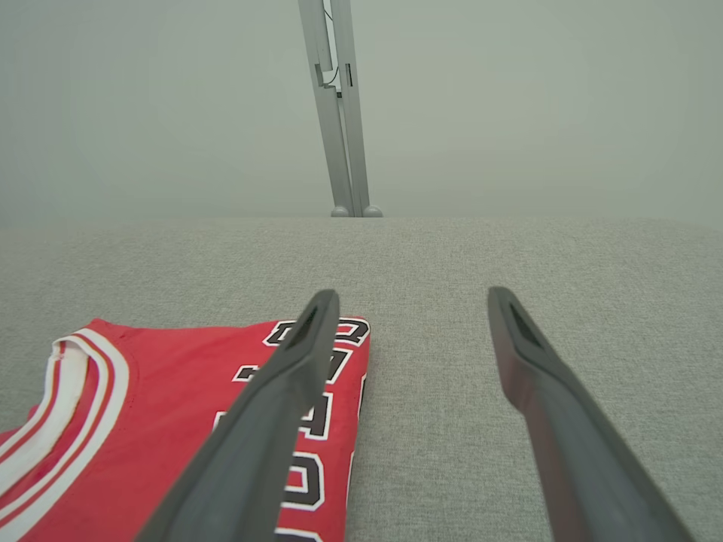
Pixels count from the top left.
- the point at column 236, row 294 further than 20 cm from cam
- Yes
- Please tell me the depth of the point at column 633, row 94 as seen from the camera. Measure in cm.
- I'd say 54.6 cm.
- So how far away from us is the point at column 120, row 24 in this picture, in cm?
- The point at column 120, row 24 sits about 64.8 cm away.
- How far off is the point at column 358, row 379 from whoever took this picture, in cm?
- Depth: 22.8 cm.
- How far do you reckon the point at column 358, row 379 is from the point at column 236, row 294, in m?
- About 0.165 m.
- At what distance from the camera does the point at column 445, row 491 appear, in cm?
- Somewhere near 19.5 cm.
